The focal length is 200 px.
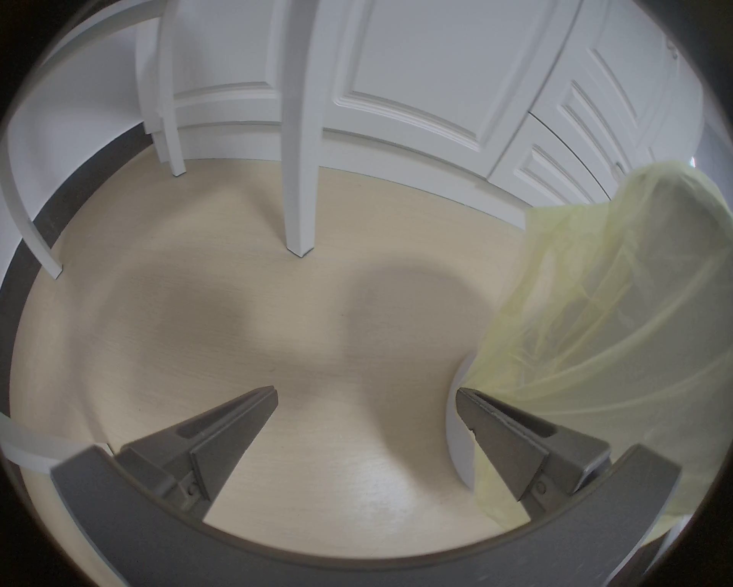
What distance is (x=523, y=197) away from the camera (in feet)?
1.29

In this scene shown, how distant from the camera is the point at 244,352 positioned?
0.530 feet

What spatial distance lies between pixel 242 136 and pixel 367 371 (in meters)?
0.48

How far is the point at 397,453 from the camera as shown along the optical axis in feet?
0.48

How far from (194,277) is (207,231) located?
0.259ft

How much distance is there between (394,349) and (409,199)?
0.32 meters

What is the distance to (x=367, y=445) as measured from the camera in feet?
0.48

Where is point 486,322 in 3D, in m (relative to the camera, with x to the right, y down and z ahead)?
(0.173, 0.041, 0.255)

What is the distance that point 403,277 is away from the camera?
259mm

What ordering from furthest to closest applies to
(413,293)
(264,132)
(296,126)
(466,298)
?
(264,132) → (466,298) → (413,293) → (296,126)

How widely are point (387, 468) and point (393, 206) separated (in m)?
0.38

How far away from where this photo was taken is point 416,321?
226 mm

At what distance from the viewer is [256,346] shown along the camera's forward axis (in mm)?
167

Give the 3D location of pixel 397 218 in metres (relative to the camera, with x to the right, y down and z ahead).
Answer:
(0.055, -0.131, 0.330)

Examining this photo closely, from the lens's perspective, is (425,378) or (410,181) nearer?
(425,378)

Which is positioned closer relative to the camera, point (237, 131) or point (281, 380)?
point (281, 380)

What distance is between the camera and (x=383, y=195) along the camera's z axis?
0.36 metres

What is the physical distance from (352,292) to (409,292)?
74 mm

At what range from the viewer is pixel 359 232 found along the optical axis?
285 millimetres

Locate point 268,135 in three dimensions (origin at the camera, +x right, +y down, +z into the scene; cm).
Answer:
(-19.3, -31.3, 30.1)

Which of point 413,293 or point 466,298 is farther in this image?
point 466,298

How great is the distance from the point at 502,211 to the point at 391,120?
373 millimetres

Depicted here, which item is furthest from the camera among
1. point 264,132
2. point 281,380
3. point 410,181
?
point 410,181
